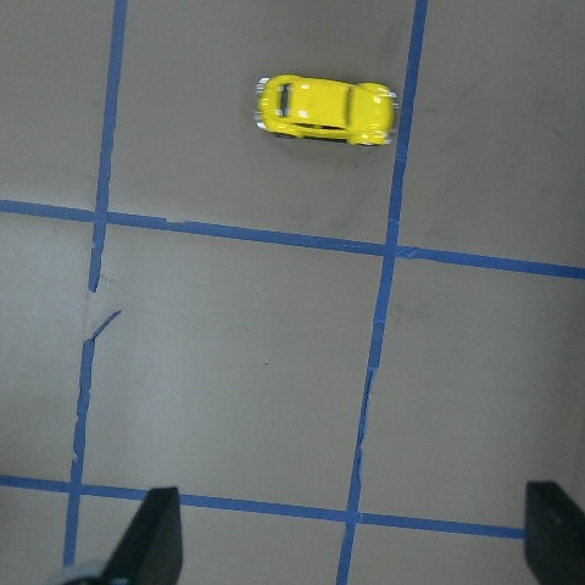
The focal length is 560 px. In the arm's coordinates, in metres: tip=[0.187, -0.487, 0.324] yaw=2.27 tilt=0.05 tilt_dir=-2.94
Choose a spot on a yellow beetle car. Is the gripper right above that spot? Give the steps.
Yellow beetle car: pixel (297, 106)
Where the gripper would land: (313, 342)
Gap right in the picture ≈ -0.010 m
Gap up in the picture ≈ 0.191 m
Picture right, in the arm's axes = (cos(yaw), sin(yaw)) = (cos(2.27), sin(2.27)) = (-0.644, 0.765)
Picture up, in the arm's axes = (-sin(yaw), cos(yaw)) = (-0.765, -0.644)
Move = gap right * picture right + gap up * picture up = -0.010 * (-0.644, 0.765) + 0.191 * (-0.765, -0.644) = (-0.140, -0.131) m
Target = tip + move = (0.187, -0.487) + (-0.140, -0.131) = (0.047, -0.618) m
Distance to move = sqrt((-0.140)^2 + (-0.131)^2) = 0.192 m
Lined up (within 0.02 m)? 0.192 >= 0.02, so no
